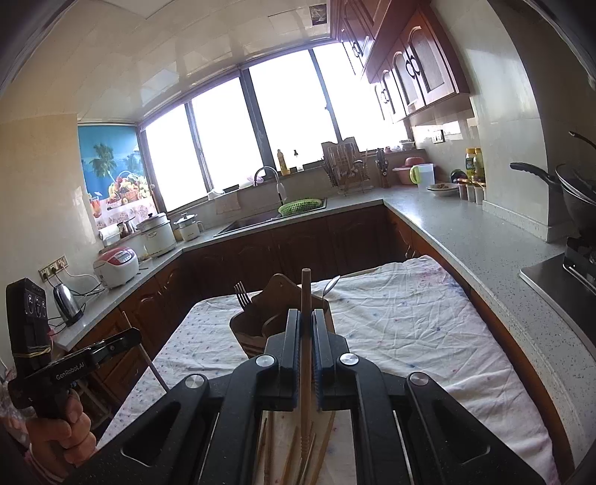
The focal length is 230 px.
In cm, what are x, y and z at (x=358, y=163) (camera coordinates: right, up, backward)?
(43.2, 71.5, -164.8)

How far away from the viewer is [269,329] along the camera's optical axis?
0.309m

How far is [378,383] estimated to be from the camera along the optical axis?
63mm

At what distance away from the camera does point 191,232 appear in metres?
1.911

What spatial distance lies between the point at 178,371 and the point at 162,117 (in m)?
2.822

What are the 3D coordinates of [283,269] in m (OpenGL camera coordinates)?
(-0.133, -0.094, -1.614)

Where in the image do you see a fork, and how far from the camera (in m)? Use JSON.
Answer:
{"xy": [242, 294], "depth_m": 0.376}

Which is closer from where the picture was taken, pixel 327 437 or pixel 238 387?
pixel 238 387

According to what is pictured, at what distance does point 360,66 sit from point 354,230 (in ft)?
4.312

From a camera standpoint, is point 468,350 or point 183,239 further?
point 183,239

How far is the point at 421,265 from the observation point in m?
0.576

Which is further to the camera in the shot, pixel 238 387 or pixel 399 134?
pixel 399 134

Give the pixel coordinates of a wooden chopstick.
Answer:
(306,295)

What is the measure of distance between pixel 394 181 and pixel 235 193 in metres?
1.442

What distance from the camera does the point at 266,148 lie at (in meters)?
2.084

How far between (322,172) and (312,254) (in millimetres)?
798

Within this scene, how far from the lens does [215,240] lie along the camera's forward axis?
1563 millimetres

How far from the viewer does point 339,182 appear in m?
1.763

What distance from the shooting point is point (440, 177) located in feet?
5.140

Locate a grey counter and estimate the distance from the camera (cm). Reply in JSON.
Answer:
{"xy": [484, 239], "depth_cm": 49.3}
